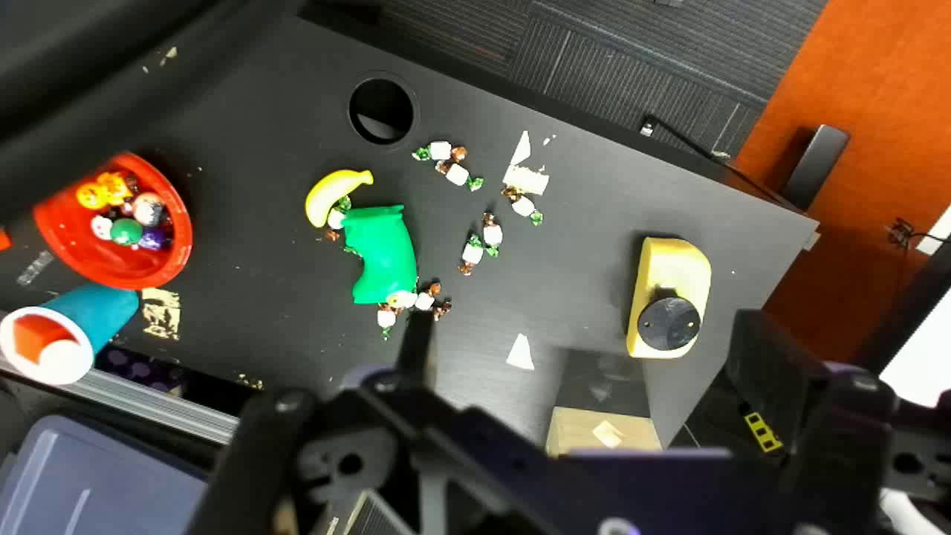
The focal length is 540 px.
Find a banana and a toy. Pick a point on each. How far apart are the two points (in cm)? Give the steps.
Banana: pixel (334, 194), depth ≈ 63.7 cm
Toy: pixel (382, 257), depth ≈ 63.5 cm
Offset in the image plane ≈ 9.3 cm
Depth offset = 63.7 − 63.5 = 0.2 cm
Distance = √(offset in the image plane² + depth offset²) = √(9.3² + 0.2²) = 9.3 cm
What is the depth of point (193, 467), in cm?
69.3
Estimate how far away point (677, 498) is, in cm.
8.6
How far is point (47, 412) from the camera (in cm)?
68.9
